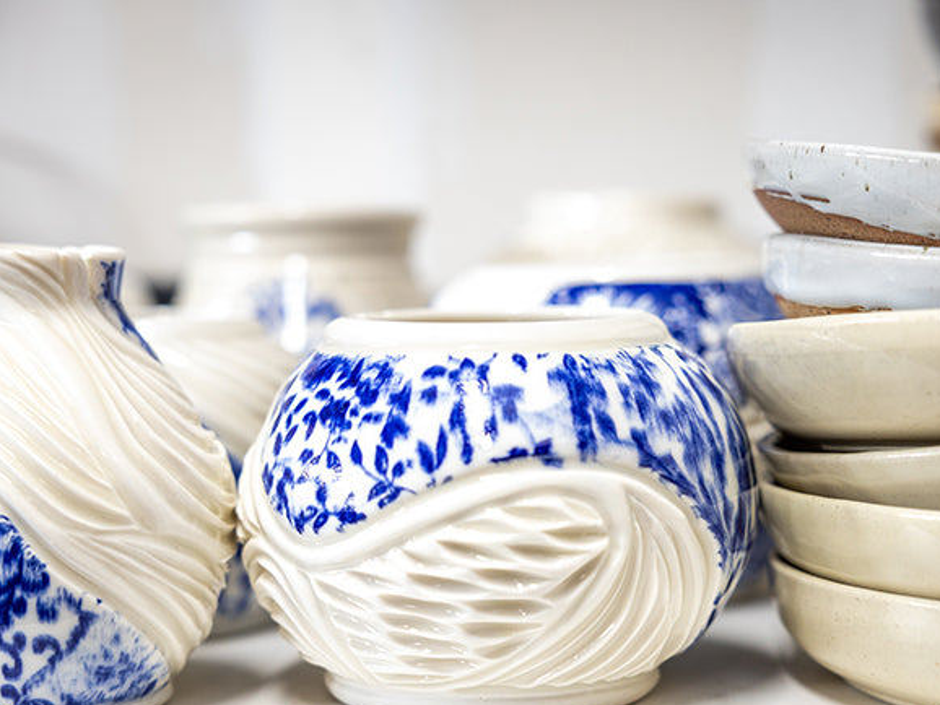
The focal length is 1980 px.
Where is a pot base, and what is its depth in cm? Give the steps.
Position in the image: (495, 702)
Edge pixels: (342, 702), (654, 686)
Size in the image = √((654 - 342)² + (702 - 686)²) = 312 px
True size ≈ 8.2 cm
Depth = focal length × true size / size in the image = 1980 × 8.2 / 312 = 52.0 cm
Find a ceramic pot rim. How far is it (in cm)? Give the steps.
Position in the image: (495, 330)
Edge pixels: (326, 333), (667, 330)
Size in the image = √((667 - 326)² + (333 - 330)²) = 341 px
True size ≈ 8.9 cm
Depth = focal length × true size / size in the image = 1980 × 8.9 / 341 = 51.7 cm
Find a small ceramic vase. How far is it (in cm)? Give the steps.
Position in the image: (498, 509)
Edge pixels: (244, 533), (752, 489)
Size in the image = √((752 - 244)² + (533 - 489)²) = 510 px
True size ≈ 12.9 cm
Depth = focal length × true size / size in the image = 1980 × 12.9 / 510 = 50.1 cm
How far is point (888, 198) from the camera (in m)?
0.526
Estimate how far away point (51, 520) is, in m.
0.493
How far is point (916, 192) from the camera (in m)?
0.522
